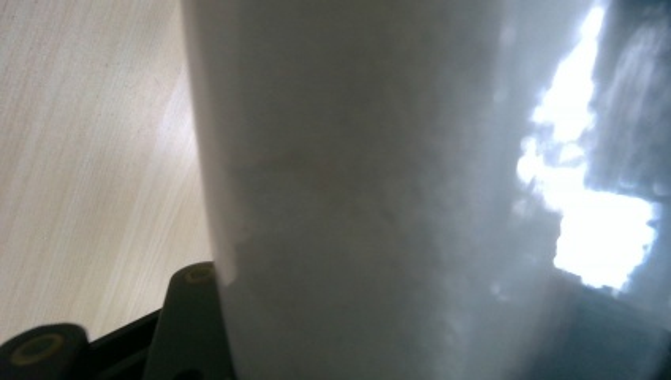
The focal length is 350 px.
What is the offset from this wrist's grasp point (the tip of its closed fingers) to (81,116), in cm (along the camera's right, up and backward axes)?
(-13.3, 4.3, -5.5)

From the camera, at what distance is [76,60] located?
0.155m

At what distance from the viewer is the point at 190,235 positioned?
348mm

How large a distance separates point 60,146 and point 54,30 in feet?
0.169

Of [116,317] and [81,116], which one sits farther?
[116,317]

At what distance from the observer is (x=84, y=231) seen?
0.196 meters

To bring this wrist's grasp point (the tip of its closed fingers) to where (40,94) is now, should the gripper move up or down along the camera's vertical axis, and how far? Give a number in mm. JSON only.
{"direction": "up", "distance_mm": 47}

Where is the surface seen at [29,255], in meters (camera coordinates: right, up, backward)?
(-0.147, -0.032, -0.164)

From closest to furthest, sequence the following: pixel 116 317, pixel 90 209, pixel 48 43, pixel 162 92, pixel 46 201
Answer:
1. pixel 48 43
2. pixel 46 201
3. pixel 90 209
4. pixel 162 92
5. pixel 116 317

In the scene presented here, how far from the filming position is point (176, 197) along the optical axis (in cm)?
29.2

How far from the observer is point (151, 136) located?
228 mm

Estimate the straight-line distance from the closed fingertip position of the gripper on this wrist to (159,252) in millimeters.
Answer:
245

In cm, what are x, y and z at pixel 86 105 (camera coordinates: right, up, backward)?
(-12.2, 4.2, -16.8)

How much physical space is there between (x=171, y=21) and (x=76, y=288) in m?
0.172

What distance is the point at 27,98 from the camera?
5.47 inches

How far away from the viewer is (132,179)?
0.223 metres

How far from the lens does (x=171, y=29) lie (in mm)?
212

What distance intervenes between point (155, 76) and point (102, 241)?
0.355 feet

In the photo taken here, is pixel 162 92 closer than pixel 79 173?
No

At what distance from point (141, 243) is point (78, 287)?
2.26 inches

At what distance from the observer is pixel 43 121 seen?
149mm

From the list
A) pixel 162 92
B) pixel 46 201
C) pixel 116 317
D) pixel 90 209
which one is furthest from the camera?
pixel 116 317

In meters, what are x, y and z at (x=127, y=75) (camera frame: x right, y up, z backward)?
(-0.115, 0.063, -0.189)

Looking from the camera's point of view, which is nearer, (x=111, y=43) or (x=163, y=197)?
(x=111, y=43)

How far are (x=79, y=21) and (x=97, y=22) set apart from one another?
0.010 meters

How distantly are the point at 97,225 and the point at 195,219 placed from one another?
0.142 m
